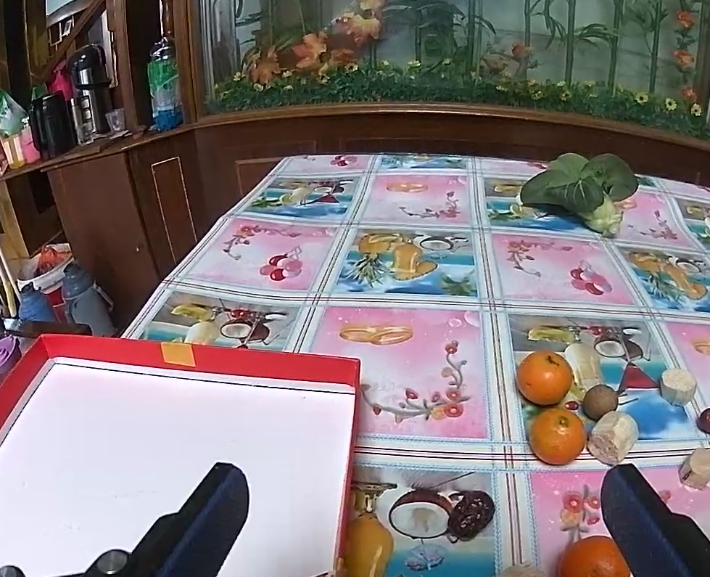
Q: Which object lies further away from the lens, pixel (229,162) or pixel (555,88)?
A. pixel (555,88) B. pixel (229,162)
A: B. pixel (229,162)
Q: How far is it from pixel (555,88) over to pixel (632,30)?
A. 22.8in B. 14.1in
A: B. 14.1in
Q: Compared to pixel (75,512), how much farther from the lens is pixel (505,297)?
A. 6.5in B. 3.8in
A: A. 6.5in
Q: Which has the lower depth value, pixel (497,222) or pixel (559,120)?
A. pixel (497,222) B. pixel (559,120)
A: A. pixel (497,222)
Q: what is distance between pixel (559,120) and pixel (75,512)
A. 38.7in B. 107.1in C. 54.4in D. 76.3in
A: C. 54.4in
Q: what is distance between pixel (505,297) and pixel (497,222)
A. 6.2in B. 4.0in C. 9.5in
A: A. 6.2in
